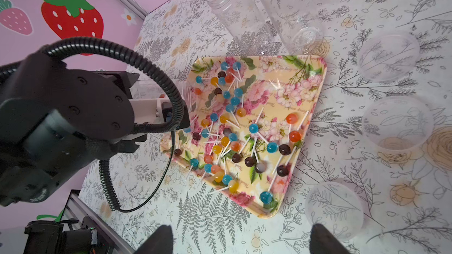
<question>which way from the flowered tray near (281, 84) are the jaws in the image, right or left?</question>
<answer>left</answer>
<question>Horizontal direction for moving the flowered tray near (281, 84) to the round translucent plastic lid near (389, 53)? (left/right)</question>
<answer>right</answer>
